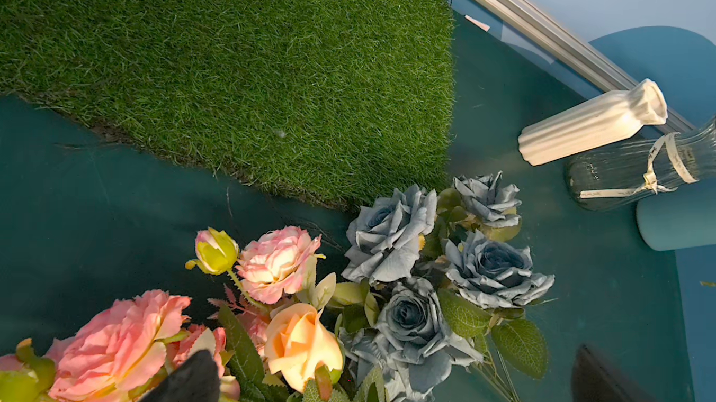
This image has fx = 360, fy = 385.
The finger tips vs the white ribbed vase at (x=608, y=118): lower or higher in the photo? lower
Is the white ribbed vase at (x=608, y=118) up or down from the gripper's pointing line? down
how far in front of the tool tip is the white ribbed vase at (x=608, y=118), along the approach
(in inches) approx. 13.2 inches
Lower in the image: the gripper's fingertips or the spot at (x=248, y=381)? the spot at (x=248, y=381)
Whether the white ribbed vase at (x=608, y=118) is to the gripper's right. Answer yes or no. yes
